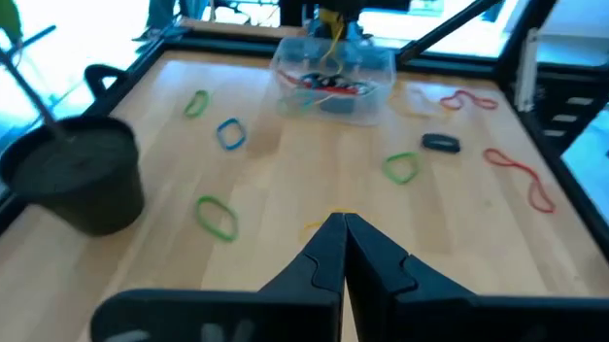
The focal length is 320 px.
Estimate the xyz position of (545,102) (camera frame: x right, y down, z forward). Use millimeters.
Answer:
(521, -148, 671)

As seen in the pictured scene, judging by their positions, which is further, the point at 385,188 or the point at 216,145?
the point at 216,145

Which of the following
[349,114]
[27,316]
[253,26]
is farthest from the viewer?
[253,26]

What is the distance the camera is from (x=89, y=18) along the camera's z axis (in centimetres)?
288.7

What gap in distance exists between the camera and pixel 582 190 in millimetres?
440

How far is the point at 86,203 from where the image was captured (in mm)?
305

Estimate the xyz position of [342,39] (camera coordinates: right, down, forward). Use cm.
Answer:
(7.7, -26.7, 63.9)

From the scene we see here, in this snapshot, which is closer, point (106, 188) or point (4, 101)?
point (106, 188)

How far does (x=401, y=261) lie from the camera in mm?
70

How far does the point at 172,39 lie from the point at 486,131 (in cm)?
65.8

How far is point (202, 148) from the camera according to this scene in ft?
1.56

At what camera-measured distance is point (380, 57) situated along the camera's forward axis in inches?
24.50

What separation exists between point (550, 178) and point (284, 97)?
1.421 ft

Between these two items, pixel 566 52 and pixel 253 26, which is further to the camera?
pixel 566 52

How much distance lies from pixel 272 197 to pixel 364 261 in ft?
1.12

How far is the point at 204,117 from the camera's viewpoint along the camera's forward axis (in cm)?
52.6

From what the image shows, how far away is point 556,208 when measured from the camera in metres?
0.42

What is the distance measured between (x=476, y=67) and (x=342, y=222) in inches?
28.24

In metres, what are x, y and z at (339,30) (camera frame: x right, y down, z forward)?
(0.069, -0.277, 0.622)

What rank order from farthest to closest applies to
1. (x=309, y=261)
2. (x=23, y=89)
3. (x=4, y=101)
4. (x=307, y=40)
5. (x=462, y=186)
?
(x=4, y=101), (x=307, y=40), (x=462, y=186), (x=23, y=89), (x=309, y=261)

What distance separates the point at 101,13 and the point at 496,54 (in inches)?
138.51

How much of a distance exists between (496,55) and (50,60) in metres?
2.91

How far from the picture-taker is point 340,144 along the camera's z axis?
0.50 meters
